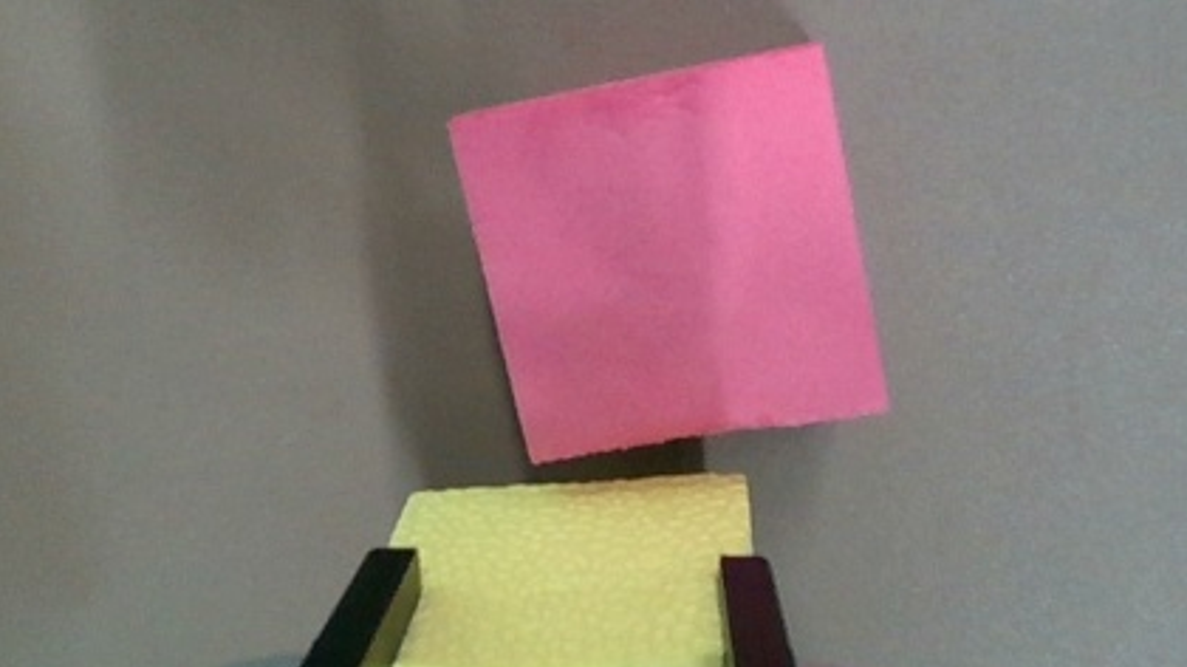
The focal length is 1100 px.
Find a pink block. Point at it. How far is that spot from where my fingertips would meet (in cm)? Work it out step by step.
Where the fingertips would meet: at (567, 649), depth ≈ 16.4 cm
Pink block: at (668, 238), depth ≈ 17.4 cm
Ahead = object depth - fingertip depth = 17.4 - 16.4 = 1.0 cm
Right of the fingertips ≈ 1.5 cm
Down from the fingertips ≈ -6.2 cm
Straight-line distance = sqrt(ahead^2 + right^2 + down^2) = sqrt(1.0^2 + 1.5^2 + (-6.2)^2) = 6.5 cm
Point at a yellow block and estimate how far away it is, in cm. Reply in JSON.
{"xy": [560, 654], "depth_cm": 13.9}
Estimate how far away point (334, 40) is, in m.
0.24
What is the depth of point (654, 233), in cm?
17.4
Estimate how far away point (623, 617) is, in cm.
14.5
